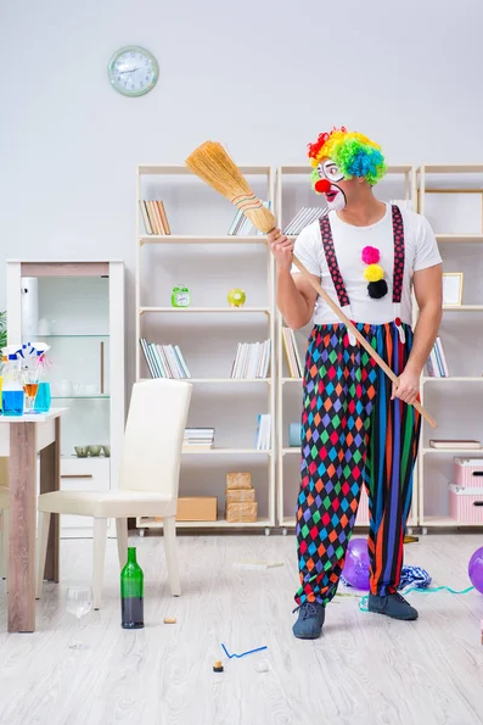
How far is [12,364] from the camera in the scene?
2932 millimetres

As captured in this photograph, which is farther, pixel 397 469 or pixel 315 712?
pixel 397 469

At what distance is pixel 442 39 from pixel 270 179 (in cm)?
129

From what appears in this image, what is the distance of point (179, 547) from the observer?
170 inches

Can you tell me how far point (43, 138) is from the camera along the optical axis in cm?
493

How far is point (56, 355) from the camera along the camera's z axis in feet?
15.4

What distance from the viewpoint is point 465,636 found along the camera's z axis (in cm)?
268

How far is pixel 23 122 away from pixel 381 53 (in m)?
2.00

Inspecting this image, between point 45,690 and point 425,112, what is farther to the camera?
point 425,112

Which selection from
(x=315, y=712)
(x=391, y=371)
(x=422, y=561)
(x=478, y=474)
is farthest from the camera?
(x=478, y=474)

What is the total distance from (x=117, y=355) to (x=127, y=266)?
585mm

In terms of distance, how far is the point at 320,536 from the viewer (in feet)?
9.00

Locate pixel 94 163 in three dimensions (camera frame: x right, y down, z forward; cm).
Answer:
(-80, -108, 493)

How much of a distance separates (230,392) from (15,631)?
236cm

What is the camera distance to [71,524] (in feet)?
15.1

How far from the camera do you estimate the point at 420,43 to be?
496 centimetres

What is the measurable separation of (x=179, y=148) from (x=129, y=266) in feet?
2.30

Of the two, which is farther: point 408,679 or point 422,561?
point 422,561

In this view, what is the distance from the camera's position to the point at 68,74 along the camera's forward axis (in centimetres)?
493

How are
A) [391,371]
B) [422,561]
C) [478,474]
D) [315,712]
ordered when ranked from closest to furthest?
[315,712], [391,371], [422,561], [478,474]

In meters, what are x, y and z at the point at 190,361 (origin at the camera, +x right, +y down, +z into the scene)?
(-0.28, -0.01, 4.93)

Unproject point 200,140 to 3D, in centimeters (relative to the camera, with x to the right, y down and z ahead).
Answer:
(-23, -121, 493)

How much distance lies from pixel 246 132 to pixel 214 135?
0.17 metres
